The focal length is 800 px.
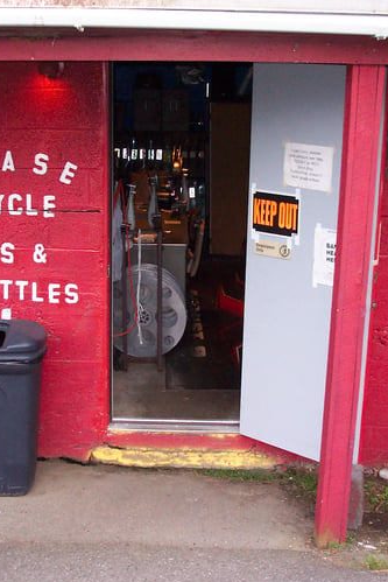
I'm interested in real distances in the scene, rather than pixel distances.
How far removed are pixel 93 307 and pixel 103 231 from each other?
0.49 meters

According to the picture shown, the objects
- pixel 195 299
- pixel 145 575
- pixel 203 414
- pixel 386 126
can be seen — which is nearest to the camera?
pixel 145 575

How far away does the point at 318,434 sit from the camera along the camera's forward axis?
189 inches

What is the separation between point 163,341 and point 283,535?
9.33 feet

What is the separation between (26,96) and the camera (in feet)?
16.1

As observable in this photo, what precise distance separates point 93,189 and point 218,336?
3322 mm

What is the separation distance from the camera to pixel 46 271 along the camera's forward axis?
5.08 metres

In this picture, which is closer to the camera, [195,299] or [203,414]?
[203,414]

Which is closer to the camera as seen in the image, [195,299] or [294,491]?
[294,491]

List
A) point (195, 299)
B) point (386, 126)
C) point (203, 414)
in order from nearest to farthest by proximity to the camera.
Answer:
point (386, 126) → point (203, 414) → point (195, 299)

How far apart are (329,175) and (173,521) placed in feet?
7.10

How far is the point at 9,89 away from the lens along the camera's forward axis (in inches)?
193

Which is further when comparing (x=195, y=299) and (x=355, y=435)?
(x=195, y=299)

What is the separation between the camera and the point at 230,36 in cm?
390

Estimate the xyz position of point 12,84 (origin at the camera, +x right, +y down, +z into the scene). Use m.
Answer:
(-1.11, -1.26, 4.89)

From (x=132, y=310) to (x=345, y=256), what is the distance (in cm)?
314

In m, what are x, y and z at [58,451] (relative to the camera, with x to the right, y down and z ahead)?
(-0.90, 1.07, 5.31)

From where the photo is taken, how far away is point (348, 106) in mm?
3963

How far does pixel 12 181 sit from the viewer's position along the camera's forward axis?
500cm

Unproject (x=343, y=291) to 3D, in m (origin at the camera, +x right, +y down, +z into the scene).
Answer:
(0.76, 0.00, 4.10)

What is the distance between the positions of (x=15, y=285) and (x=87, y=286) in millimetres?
468

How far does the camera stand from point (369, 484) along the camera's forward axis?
5.14 m

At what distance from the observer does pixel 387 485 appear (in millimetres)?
5136
